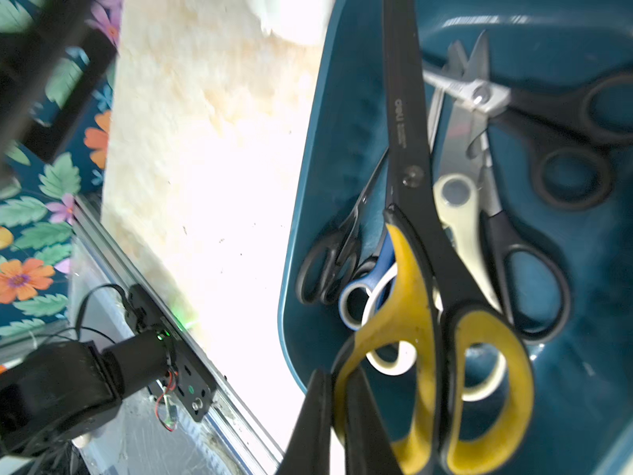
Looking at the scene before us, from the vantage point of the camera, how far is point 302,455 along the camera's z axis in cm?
6.3

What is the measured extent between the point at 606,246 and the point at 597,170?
0.119 ft

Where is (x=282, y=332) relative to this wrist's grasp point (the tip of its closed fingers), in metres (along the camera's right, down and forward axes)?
(-0.024, 0.005, 0.071)

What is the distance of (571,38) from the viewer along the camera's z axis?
5.00 inches

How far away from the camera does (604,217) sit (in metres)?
0.13

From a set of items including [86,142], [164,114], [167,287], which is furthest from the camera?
[86,142]

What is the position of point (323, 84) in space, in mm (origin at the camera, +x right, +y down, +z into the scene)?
(4, -69, 129)

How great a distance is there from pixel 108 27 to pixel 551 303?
1.915 feet

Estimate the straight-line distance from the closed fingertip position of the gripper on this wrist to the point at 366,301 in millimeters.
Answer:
105

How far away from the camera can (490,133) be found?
15.0cm

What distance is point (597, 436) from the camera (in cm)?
11.2

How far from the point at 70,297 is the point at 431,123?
28.52 inches

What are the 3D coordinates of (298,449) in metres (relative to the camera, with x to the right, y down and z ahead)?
(-0.004, 0.048, 0.065)

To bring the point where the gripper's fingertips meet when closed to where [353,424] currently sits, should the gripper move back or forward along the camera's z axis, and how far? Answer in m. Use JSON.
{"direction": "back", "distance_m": 0.031}

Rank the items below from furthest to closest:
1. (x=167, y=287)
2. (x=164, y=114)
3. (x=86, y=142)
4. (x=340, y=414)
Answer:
(x=86, y=142) > (x=167, y=287) > (x=164, y=114) > (x=340, y=414)

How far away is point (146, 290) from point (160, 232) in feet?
0.33

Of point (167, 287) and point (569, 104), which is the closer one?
point (569, 104)

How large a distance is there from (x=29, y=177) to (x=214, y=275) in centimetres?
37.7

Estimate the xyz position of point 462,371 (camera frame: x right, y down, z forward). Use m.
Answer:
(0.042, 0.036, 0.076)

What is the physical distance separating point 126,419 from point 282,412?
0.37 metres

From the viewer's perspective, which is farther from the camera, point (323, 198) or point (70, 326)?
point (70, 326)

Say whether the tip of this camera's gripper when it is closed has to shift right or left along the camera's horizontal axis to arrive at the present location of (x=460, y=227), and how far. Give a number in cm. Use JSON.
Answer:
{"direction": "right", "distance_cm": 7.8}

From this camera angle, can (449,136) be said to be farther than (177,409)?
No

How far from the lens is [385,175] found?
0.587 feet

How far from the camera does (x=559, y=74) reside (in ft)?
0.43

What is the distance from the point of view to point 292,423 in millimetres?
273

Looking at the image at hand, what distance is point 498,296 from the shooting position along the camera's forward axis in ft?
0.51
